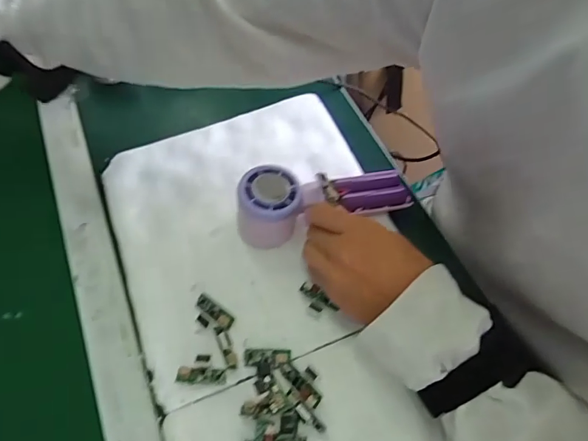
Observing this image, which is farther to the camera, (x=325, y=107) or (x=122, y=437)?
(x=325, y=107)

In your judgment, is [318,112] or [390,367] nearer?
[390,367]

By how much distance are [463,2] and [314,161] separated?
253 millimetres

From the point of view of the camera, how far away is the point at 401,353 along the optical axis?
309mm

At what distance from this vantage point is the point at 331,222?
35.3 cm

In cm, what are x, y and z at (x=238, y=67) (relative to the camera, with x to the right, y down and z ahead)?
(-4.5, -12.5, 36.1)

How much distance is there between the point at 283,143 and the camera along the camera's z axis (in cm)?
48.1

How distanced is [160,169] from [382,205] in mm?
234

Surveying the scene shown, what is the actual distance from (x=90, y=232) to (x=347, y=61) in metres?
0.29

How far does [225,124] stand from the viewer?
49.7cm

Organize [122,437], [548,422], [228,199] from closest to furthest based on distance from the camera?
[548,422], [122,437], [228,199]

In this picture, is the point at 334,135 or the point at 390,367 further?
the point at 334,135

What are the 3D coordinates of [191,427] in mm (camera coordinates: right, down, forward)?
(-80, 161, 344)

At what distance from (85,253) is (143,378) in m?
0.14

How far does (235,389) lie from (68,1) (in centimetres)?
33.0

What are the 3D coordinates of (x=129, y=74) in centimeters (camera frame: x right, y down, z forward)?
(-14.8, -13.1, 39.8)

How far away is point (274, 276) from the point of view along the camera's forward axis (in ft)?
1.30

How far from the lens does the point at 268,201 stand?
0.37 m

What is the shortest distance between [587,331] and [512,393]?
5.8 centimetres

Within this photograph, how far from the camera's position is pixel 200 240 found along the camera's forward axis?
419 mm

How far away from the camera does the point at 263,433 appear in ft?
1.08

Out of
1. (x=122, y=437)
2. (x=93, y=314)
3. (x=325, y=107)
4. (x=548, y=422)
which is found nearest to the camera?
(x=548, y=422)

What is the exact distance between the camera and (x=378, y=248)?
0.34m
